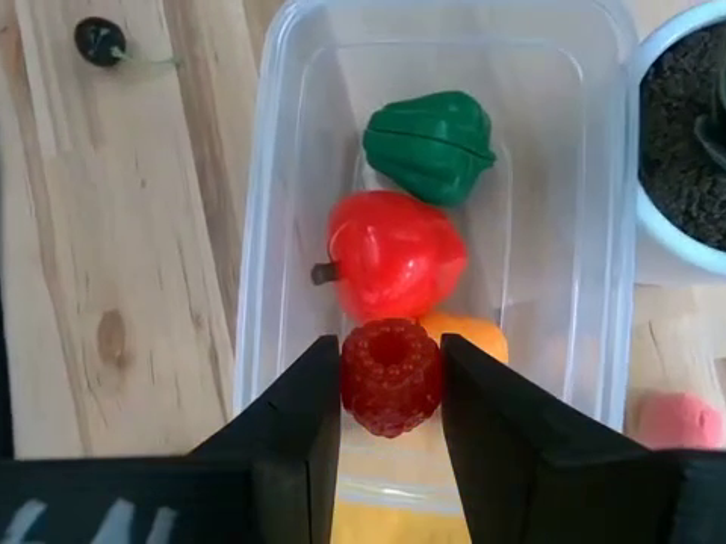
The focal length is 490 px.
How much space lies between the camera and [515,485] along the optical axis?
0.217 ft

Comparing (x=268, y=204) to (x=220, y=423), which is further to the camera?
(x=220, y=423)

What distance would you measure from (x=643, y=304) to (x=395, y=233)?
5.05 inches

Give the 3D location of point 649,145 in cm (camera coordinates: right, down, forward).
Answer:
(9.7, -4.3, 16.8)

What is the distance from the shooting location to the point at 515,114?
9.26 inches

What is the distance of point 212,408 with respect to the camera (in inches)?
9.90

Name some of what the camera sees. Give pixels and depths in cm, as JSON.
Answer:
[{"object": "red toy raspberry", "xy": [387, 375], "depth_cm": 9.5}, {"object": "worktop", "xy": [142, 227], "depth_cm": 26.1}]

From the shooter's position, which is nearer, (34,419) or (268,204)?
(268,204)

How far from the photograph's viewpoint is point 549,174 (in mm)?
235

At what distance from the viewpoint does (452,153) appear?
0.659 feet

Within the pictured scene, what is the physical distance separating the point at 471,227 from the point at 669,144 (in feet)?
0.300

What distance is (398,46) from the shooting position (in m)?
0.195

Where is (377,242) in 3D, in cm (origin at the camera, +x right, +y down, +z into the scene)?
(0.5, -1.1, 19.0)

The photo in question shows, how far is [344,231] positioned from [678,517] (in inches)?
6.40

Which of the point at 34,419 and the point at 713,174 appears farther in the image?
the point at 34,419

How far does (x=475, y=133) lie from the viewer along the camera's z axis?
202 millimetres

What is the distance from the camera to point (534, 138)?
23.8cm

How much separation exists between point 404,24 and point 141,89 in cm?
16.2
